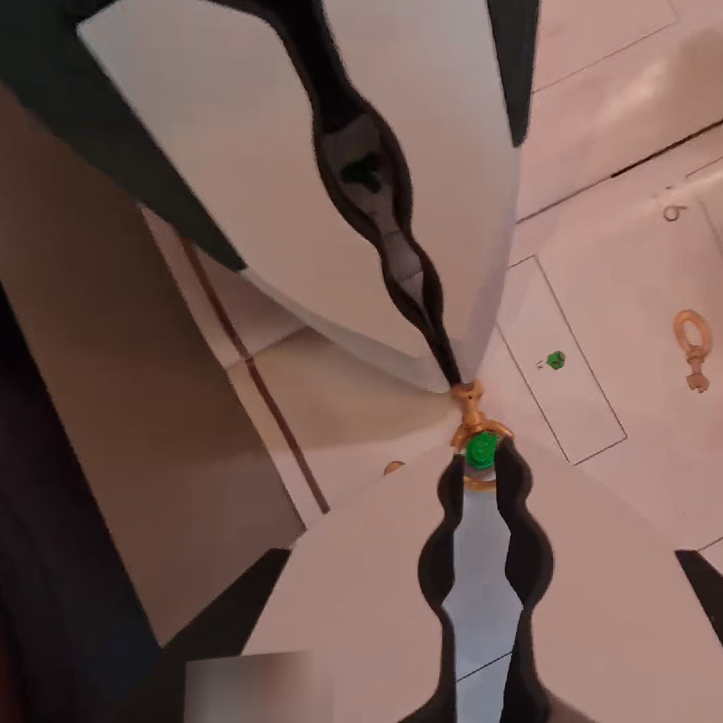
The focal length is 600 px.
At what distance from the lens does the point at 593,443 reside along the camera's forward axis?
148 mm

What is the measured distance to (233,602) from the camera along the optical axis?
84 millimetres

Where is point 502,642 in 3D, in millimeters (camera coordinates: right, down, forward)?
(36, 73, 139)

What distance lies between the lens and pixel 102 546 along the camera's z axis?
0.221 meters

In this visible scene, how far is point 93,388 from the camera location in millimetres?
180

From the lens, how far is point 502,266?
0.452 feet

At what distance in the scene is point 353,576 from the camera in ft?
0.281

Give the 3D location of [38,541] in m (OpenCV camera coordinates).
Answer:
(-0.103, 0.064, 0.217)

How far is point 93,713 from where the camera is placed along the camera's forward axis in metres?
0.194

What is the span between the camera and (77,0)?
11.2 centimetres

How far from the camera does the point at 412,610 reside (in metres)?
0.077

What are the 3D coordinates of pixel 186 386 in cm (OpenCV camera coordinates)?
(-4.4, 1.0, 17.5)
